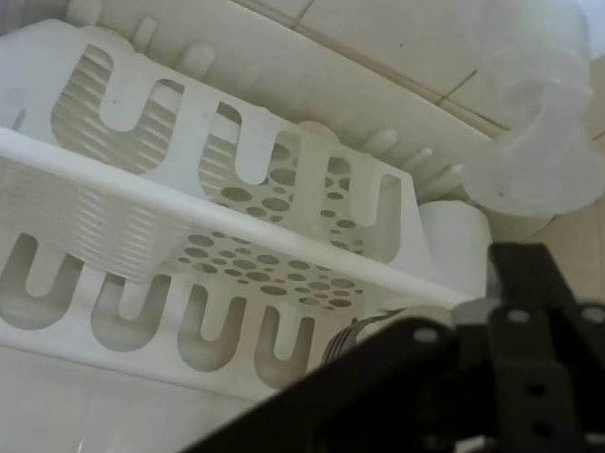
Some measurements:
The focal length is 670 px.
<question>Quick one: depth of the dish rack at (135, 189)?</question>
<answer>0.351 metres</answer>
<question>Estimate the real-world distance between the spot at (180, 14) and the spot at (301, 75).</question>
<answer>0.079 metres</answer>
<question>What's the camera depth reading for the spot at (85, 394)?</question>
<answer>0.632 metres</answer>
